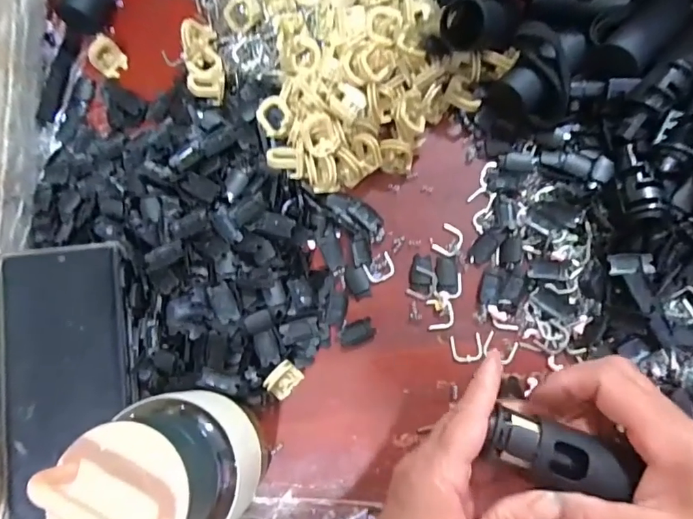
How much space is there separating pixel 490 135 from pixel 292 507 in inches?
10.74

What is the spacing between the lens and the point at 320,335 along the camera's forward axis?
0.997 feet

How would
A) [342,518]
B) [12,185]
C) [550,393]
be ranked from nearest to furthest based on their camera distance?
[550,393] < [342,518] < [12,185]

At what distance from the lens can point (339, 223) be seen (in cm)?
31.9

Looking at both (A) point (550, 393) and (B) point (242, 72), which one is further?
(B) point (242, 72)

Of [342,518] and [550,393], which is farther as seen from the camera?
[342,518]

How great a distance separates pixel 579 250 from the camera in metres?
0.30

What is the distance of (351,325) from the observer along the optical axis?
0.31 m

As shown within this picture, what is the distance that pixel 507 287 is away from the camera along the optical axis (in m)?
0.30

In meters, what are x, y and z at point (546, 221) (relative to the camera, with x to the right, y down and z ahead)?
(0.126, -0.024, 0.300)

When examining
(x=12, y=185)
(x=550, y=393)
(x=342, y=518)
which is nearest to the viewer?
(x=550, y=393)

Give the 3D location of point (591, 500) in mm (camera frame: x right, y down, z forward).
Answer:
(106, 105, 207)

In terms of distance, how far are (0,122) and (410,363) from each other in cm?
31.9

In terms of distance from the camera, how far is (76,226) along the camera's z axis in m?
0.32

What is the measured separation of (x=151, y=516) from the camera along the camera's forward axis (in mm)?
190

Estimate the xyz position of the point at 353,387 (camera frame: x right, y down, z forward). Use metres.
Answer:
(0.005, 0.081, 0.302)

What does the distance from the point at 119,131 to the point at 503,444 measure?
324 millimetres

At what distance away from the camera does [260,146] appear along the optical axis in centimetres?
30.8

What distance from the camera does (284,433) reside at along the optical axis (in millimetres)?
299

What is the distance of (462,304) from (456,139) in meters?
0.12

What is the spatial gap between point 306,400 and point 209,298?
0.09 metres

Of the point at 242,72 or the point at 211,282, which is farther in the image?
the point at 242,72

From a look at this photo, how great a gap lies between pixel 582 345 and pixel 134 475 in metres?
0.25
